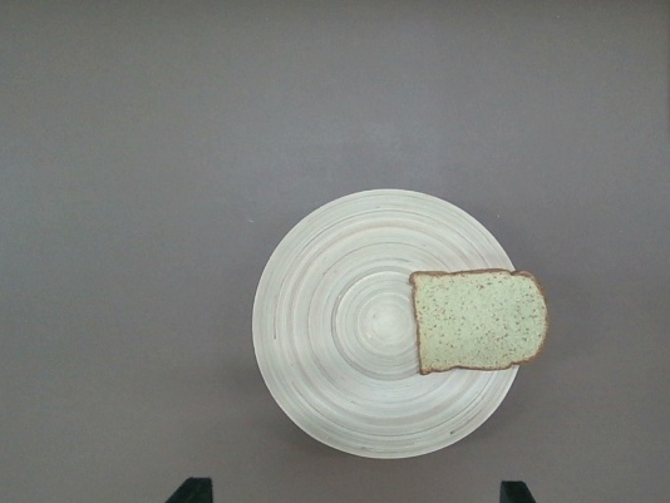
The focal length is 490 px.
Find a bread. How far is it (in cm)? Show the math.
Location: (481, 319)
Endpoints: (417, 323), (546, 315)
Apparent size = sqrt((546 - 417)**2 + (323 - 315)**2) = 129 px
Actual size ~ 13.8 cm
Distance from the camera = focal length * actual size / apparent size = 490 * 13.8 / 129 = 52.4 cm
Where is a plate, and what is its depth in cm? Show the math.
Location: (333, 322)
Endpoints: (377, 191), (390, 456)
Apparent size = sqrt((390 - 377)**2 + (456 - 191)**2) = 265 px
Actual size ~ 29.6 cm
Distance from the camera = focal length * actual size / apparent size = 490 * 29.6 / 265 = 54.7 cm
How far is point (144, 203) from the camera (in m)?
0.540
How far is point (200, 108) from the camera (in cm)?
53.1
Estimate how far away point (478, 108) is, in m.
0.544
